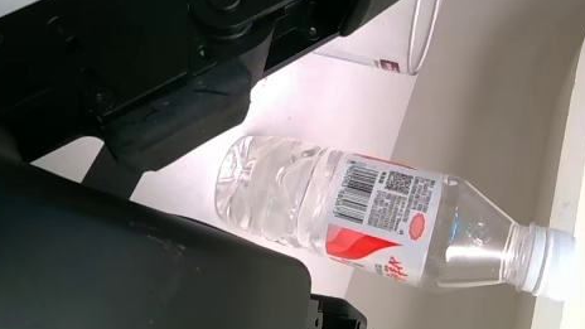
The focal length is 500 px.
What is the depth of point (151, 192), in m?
0.21
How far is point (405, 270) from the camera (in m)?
0.23
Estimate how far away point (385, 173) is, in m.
0.24
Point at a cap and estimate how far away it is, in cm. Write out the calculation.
Location: (551, 265)
Opposite edges: (547, 297), (554, 230)
Size in the image = √((554 - 547)² + (297 - 230)²) = 67 px
Actual size ≈ 3.0 cm
Depth = focal length × actual size / size in the image = 500 × 3.0 / 67 = 22.4 cm
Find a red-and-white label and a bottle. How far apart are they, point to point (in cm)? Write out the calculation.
Red-and-white label: at (383, 204), depth ≈ 22.9 cm
Bottle: at (416, 227), depth ≈ 22.2 cm
Offset in the image plane ≈ 1.6 cm
Depth offset = 22.9 - 22.2 = 0.7 cm
Total distance = √(offset in the image plane² + depth offset²) = √(1.6² + 0.7²) = 1.7 cm
